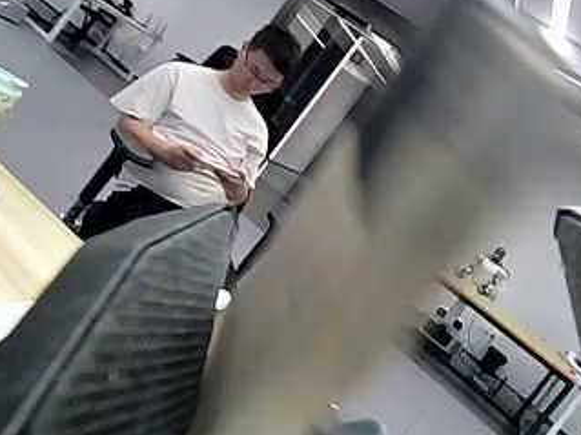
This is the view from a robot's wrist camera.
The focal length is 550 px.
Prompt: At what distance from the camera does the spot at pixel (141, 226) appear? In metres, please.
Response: About 0.080 metres

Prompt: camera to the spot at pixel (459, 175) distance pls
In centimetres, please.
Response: About 7.6 centimetres

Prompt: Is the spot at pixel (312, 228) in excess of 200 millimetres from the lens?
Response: No

